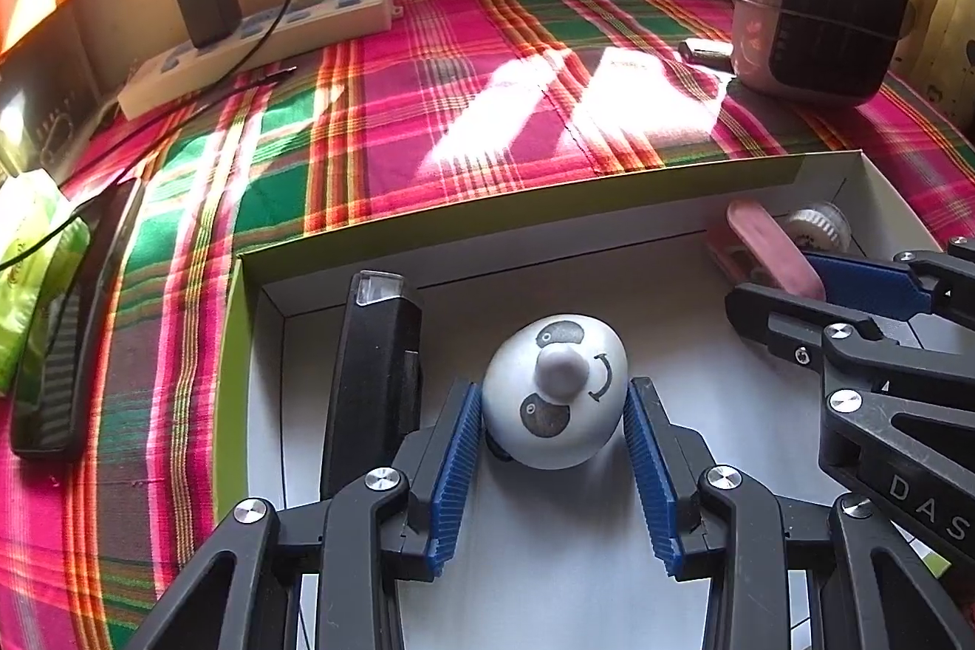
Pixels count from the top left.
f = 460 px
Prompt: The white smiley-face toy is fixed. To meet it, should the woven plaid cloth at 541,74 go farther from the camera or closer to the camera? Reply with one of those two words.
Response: closer

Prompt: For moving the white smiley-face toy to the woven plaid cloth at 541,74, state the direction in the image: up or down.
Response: up

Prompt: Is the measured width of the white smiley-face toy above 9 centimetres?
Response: no

